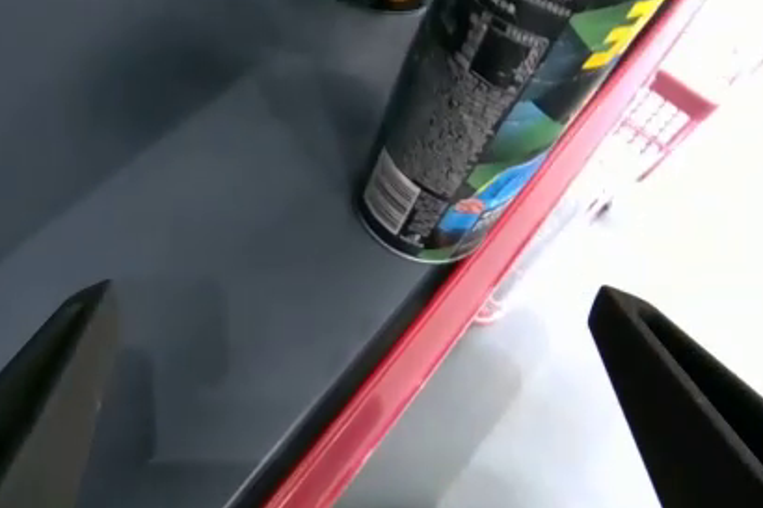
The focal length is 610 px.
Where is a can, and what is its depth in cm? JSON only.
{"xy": [514, 53], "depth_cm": 18.2}
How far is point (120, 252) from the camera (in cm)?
26.7
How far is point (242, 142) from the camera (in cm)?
30.1
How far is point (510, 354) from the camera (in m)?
1.37
